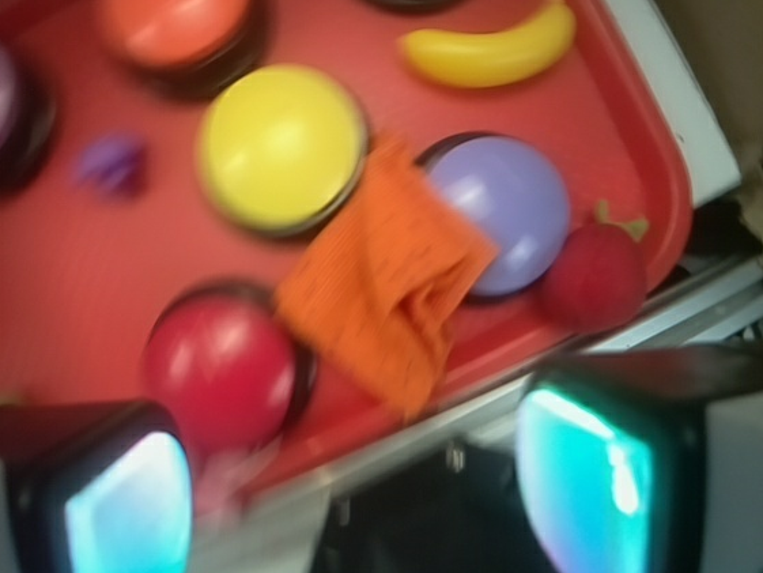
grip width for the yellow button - 81 millimeters.
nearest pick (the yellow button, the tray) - The yellow button.
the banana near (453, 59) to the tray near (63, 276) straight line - 234 millimeters.
